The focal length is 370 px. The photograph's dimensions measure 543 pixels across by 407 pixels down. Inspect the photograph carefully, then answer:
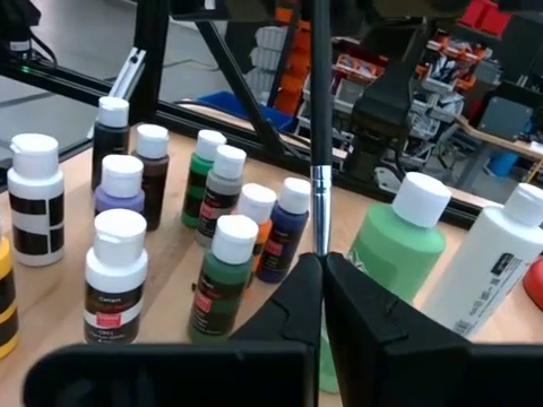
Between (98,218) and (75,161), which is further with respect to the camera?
(75,161)

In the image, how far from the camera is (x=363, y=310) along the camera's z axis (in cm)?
6.9

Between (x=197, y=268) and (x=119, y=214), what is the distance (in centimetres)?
13.7

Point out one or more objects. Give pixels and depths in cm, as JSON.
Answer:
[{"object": "silver ferrule", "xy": [318, 231], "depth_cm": 10.7}, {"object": "thin dark brush", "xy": [318, 126], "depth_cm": 11.0}]

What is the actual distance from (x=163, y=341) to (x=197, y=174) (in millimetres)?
157

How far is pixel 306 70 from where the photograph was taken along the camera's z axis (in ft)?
7.47

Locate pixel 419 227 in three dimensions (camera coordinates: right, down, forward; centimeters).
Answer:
(8.4, 1.4, 20.6)

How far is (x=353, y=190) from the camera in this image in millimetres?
572

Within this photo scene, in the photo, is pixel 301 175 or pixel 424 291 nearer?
pixel 424 291

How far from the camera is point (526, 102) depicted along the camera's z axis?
5.808 ft

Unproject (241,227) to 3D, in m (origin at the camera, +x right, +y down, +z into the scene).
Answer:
(-0.019, 0.015, 0.233)

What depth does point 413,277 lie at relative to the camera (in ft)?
0.68

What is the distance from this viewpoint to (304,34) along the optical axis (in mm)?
2266

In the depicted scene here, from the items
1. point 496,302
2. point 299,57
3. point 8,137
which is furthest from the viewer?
point 299,57

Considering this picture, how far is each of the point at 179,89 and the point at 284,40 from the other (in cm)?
118.8

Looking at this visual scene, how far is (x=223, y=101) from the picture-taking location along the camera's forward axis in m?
2.34

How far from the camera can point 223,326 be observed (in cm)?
25.9

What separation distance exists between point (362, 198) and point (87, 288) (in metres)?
0.43
